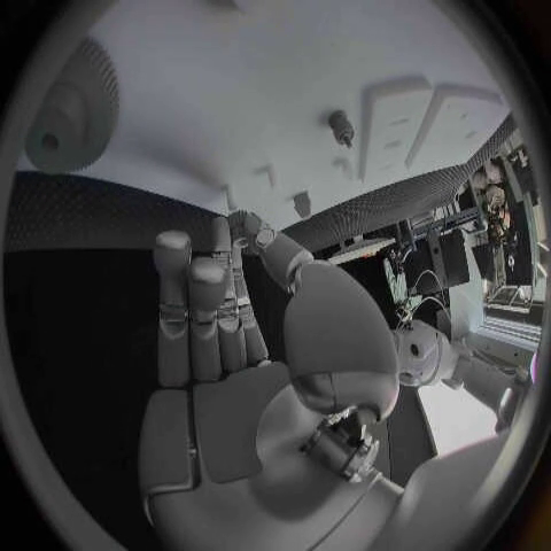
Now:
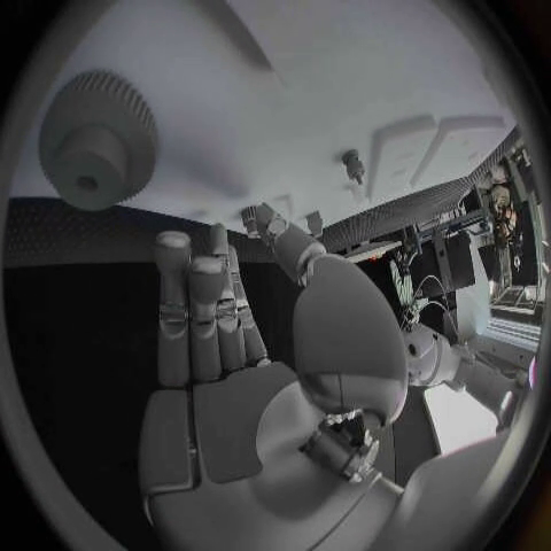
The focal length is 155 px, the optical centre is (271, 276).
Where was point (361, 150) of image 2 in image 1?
[349, 112]
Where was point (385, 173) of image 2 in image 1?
[378, 145]
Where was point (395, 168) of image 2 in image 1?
[389, 139]
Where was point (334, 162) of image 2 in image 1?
[319, 125]
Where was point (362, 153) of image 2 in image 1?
[350, 115]
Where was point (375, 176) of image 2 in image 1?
[368, 147]
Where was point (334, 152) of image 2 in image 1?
[318, 111]
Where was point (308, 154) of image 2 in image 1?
[288, 113]
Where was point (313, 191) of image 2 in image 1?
[299, 163]
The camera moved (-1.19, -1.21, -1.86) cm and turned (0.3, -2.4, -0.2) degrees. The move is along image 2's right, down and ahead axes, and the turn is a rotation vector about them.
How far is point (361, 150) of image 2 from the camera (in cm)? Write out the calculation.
Same point in image 1: (349, 112)
Lens distortion: too large to triangulate
Estimated depth ≈ 9.3 cm
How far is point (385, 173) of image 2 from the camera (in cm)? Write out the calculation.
Same point in image 1: (378, 145)
Lens distortion: too large to triangulate
Estimated depth ≈ 11.5 cm
